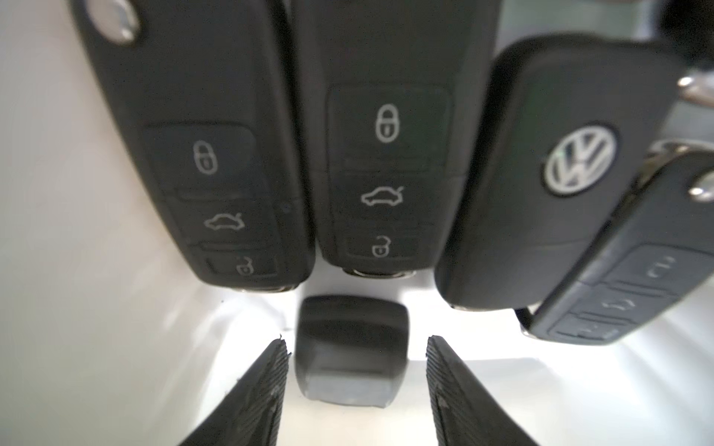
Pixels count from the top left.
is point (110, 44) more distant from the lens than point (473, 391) No
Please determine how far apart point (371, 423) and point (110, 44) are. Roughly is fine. 5 inches
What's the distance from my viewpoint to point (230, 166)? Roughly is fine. 2 inches
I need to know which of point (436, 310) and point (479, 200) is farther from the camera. Point (436, 310)
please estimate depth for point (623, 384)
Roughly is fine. 3 inches
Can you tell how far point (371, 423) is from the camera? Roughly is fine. 4 inches
